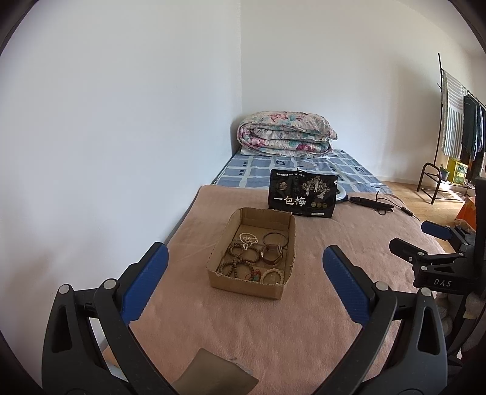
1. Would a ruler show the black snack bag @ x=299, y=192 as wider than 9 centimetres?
Yes
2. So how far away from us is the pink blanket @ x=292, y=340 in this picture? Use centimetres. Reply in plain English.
From the lens, the pink blanket @ x=292, y=340 is about 25 centimetres away.
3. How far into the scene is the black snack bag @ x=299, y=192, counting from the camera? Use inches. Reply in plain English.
Looking through the camera, the black snack bag @ x=299, y=192 is about 24 inches away.
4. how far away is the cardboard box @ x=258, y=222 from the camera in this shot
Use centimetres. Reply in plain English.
The range from the camera to the cardboard box @ x=258, y=222 is 56 centimetres.
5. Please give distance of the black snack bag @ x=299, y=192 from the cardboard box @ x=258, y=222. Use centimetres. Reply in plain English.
Straight-line distance, the black snack bag @ x=299, y=192 to the cardboard box @ x=258, y=222: 17 centimetres.
